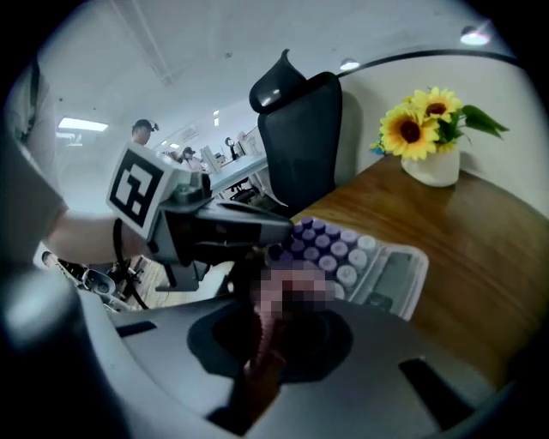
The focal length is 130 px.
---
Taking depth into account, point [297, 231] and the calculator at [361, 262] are 82mm apart.
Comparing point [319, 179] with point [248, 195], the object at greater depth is point [248, 195].
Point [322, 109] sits 312mm from the camera.
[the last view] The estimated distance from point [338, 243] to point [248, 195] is 689mm.
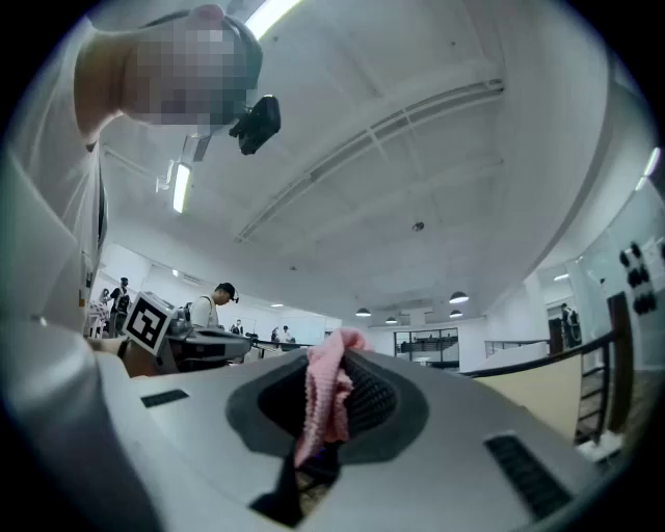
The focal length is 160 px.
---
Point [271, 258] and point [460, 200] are 4477mm apart.
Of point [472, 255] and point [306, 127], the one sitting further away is point [472, 255].
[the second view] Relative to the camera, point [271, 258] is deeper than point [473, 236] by 1156mm.
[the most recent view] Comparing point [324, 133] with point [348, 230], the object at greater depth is point [348, 230].
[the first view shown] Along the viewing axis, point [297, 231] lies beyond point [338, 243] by 36mm.
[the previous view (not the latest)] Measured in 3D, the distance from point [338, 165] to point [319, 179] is 149mm.
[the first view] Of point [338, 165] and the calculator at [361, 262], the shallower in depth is the calculator at [361, 262].
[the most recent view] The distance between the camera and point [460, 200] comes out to 2275mm.
